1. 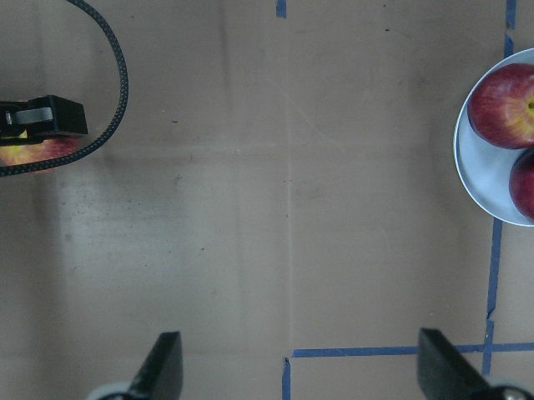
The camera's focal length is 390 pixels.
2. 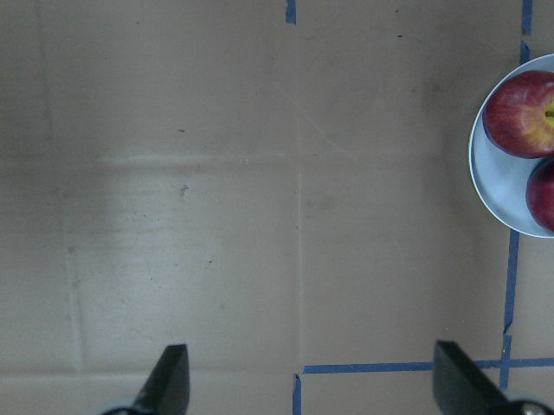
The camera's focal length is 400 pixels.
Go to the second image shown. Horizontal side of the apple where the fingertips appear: left
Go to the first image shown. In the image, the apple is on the right.
